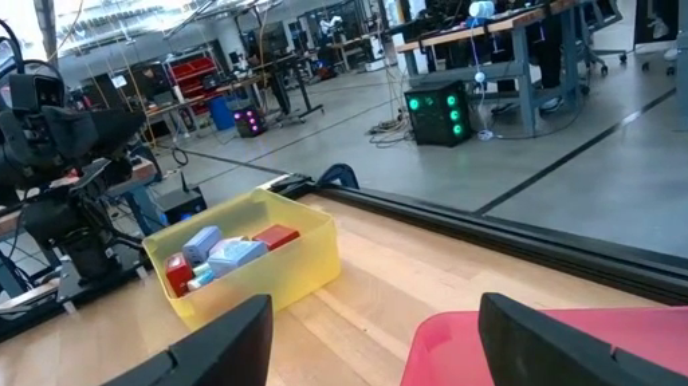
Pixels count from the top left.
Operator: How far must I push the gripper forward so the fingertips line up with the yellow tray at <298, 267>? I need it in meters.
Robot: Approximately 0.318 m
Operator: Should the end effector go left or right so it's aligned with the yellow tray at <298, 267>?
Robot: Left
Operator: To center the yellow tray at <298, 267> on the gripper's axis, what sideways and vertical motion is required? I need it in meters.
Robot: Left 0.054 m; down 0.132 m
